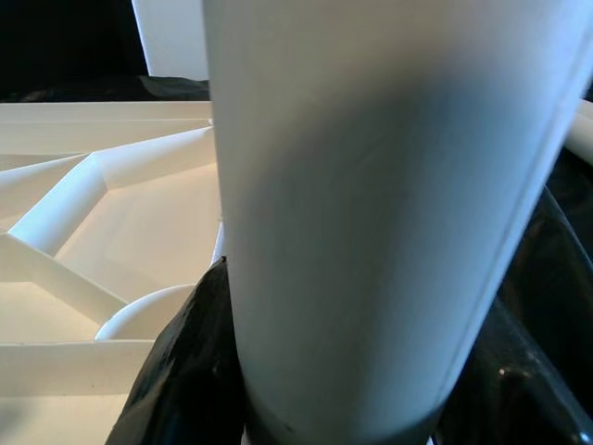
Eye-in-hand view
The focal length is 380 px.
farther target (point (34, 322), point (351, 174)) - point (34, 322)
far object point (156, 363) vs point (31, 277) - point (31, 277)
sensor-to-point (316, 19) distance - 39 mm
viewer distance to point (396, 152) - 44 mm
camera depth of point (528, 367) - 57 mm
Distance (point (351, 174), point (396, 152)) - 6 mm
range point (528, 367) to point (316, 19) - 58 mm
